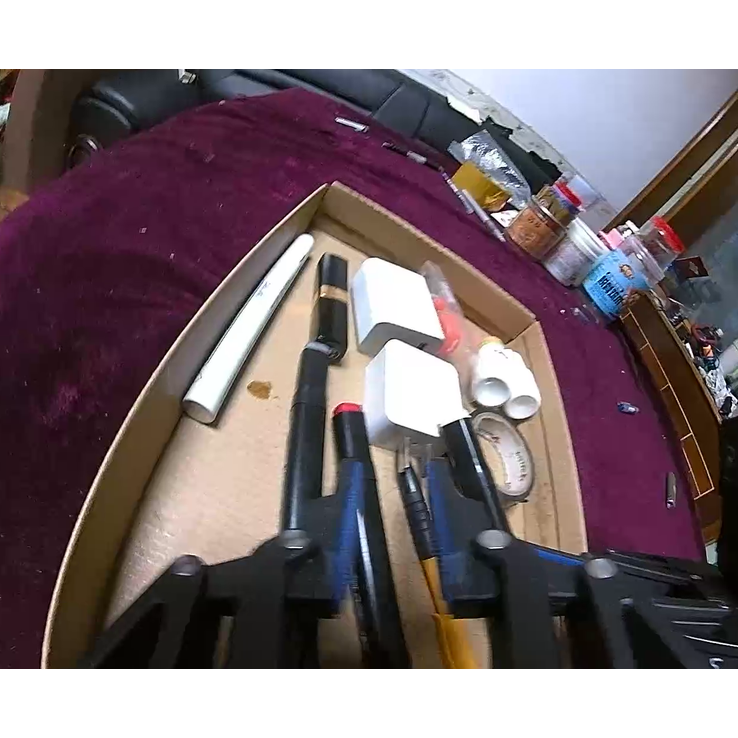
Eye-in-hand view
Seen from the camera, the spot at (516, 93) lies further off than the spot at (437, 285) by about 96.2 centimetres.
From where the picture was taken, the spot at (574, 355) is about 38.4 centimetres away.
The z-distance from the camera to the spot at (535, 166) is 135.0 centimetres.
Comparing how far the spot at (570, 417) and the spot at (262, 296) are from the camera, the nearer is the spot at (262, 296).
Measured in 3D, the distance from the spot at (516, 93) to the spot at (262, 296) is 175.1 centimetres.
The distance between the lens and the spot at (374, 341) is 18.7 centimetres.
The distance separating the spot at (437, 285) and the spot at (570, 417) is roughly 18.2 centimetres.
